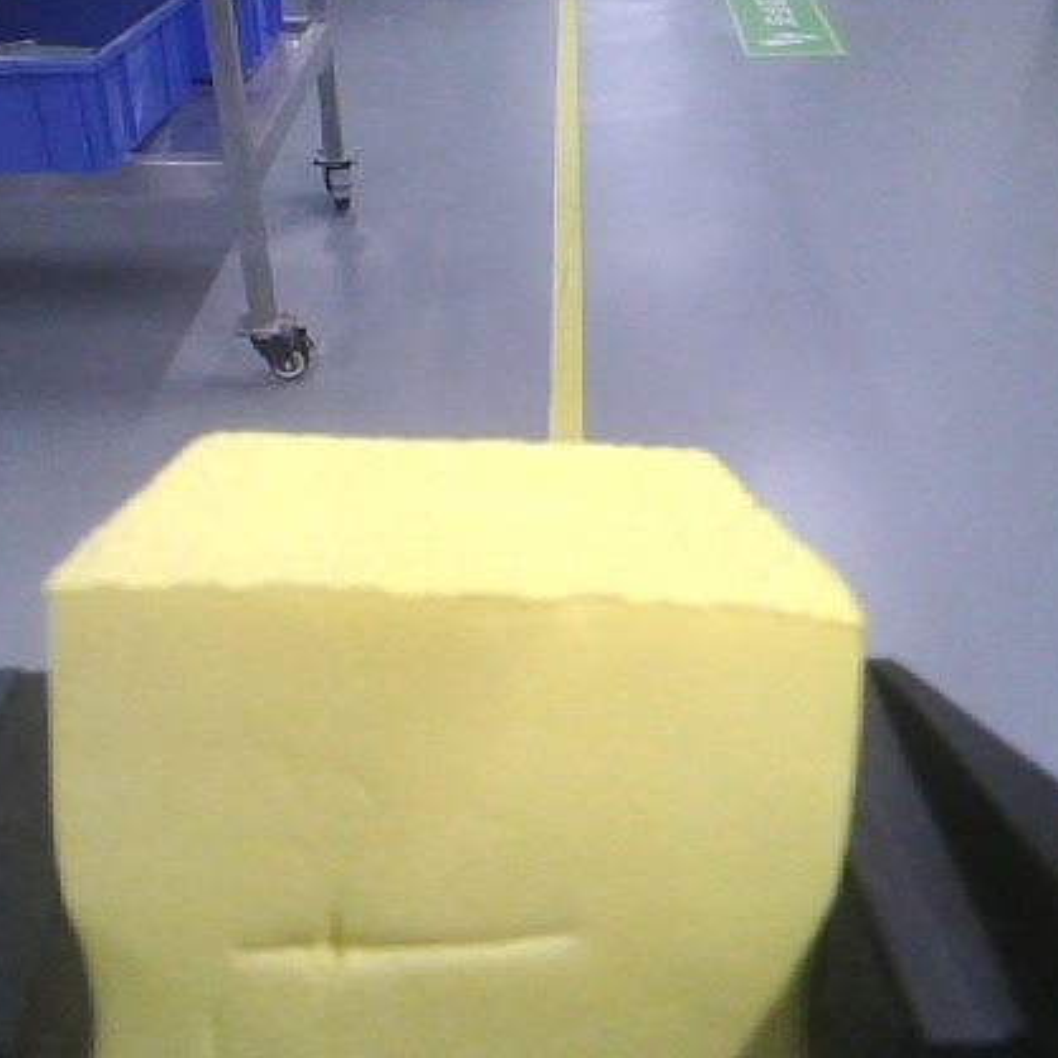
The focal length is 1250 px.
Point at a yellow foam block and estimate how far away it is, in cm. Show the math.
Location: (454, 742)
Endpoints: (54, 746), (854, 746)
Apparent span = 854 - 54 = 800 px
True span: about 5.1 cm
Distance = focal length * true span / apparent span = 1250 * 5.1 / 800 = 8.0 cm
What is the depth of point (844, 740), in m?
0.08
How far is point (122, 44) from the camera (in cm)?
183.5
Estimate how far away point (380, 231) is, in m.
2.57
